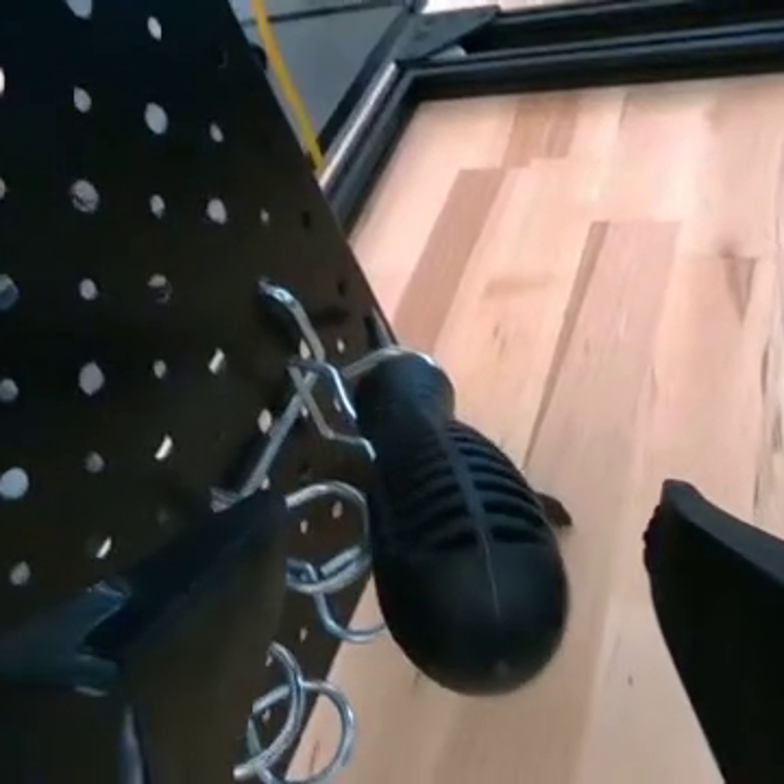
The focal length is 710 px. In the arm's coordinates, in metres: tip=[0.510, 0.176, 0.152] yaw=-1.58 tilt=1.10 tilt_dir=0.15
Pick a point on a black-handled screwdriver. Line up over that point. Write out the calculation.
Black-handled screwdriver: at (449, 534)
Going straight down, the gripper lands at: (475, 522)
Error right in the picture ≈ -0.002 m
Error up in the picture ≈ -0.007 m
Picture right, in the arm's axes = (cos(yaw), sin(yaw)) = (cos(-1.58), sin(-1.58)) = (-0.009, -1.000)
Picture up, in the arm's axes = (-sin(yaw), cos(yaw)) = (1.000, -0.009)
Move = error right × picture right + error up × picture up = -0.002 × (-0.009, -1.000) + (-0.007) × (1.000, -0.009) = (-0.007, 0.002) m
Target = tip + move = (0.510, 0.176) + (-0.007, 0.002) = (0.503, 0.178) m
Length of the move = √((-0.007)² + 0.002²) = 0.007 m
Already lined up (within 0.02 m)? 0.007 < 0.02, so yes
